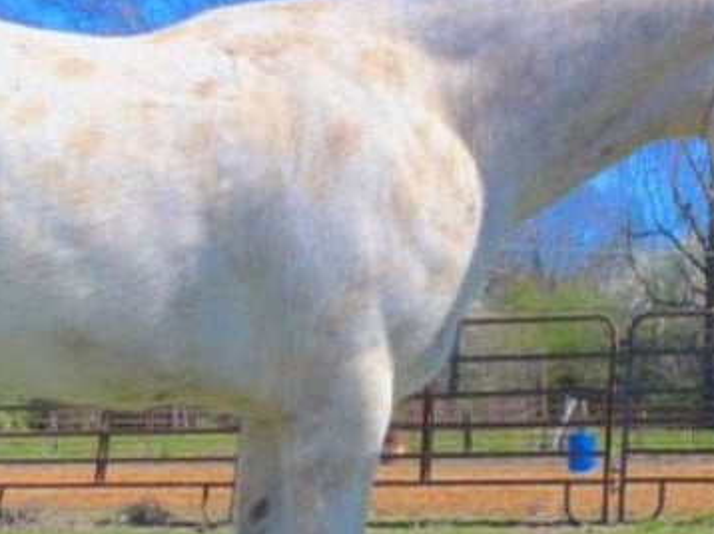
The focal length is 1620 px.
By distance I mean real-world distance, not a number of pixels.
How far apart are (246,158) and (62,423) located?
2305cm

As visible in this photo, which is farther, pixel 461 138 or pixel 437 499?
pixel 437 499

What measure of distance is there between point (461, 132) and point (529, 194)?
31 centimetres

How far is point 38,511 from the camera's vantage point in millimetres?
19245

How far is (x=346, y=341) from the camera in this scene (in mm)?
4373

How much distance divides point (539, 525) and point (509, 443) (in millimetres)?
12274

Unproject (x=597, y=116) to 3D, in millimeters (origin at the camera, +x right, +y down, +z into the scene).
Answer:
(718, -451, 4988)

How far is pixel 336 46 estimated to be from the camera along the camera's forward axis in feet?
15.7

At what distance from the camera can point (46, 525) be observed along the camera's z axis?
17223mm

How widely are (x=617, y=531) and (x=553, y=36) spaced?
11.1 metres

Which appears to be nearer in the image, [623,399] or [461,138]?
[461,138]

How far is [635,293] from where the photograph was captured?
3758cm

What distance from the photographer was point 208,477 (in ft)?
73.9

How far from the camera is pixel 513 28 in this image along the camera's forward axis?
4.99 metres

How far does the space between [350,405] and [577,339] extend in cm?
2822

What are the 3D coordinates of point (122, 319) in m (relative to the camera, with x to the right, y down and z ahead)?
(-0.62, 0.14, 4.29)

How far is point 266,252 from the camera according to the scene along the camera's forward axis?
4393 millimetres

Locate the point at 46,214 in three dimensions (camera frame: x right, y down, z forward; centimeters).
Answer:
(-82, -14, 423)

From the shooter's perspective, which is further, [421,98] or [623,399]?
[623,399]

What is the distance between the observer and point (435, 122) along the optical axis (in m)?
4.75

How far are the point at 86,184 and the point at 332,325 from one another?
29.8 inches
